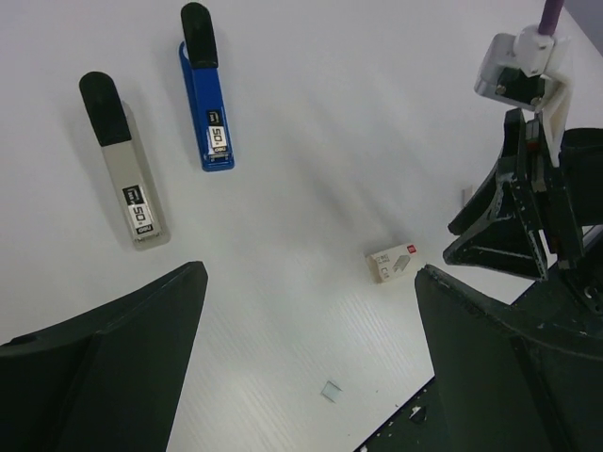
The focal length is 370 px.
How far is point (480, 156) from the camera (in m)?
0.460
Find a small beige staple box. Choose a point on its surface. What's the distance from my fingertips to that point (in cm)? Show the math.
Where the fingertips would meet: at (308, 274), depth ≈ 14.9 cm
Small beige staple box: at (390, 264), depth ≈ 37.2 cm
Ahead = object depth − fingertip depth = 37.2 − 14.9 = 22.3 cm
Right of the fingertips ≈ 8.4 cm
Down from the fingertips ≈ 1.9 cm
Distance = √(ahead² + right² + down²) = √(22.3² + 8.4² + 1.9²) = 23.9 cm
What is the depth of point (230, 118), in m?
0.386
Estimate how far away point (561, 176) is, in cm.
21.4
